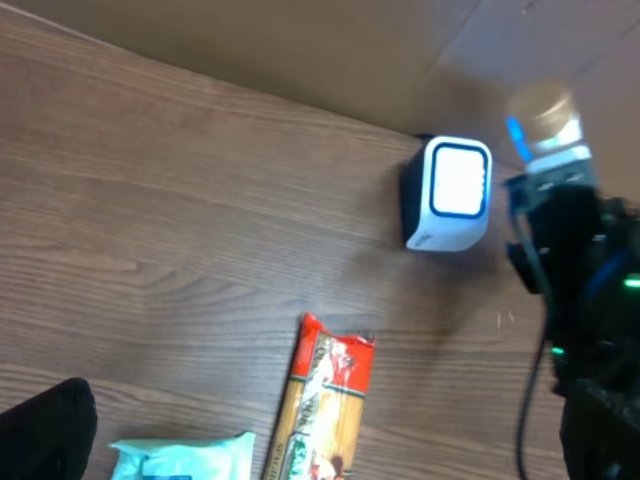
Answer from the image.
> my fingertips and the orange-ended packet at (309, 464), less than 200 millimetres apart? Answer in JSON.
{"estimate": false}
